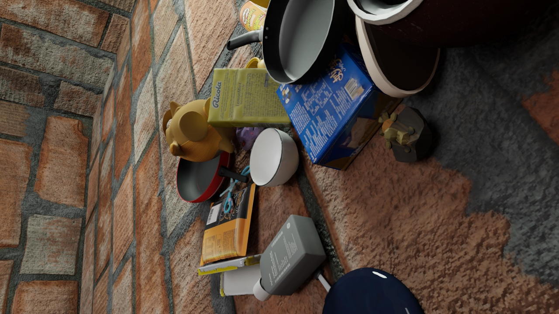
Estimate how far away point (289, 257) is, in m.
0.668
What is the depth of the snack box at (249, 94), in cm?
82.2
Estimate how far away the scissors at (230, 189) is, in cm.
92.7
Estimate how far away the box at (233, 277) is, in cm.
82.8
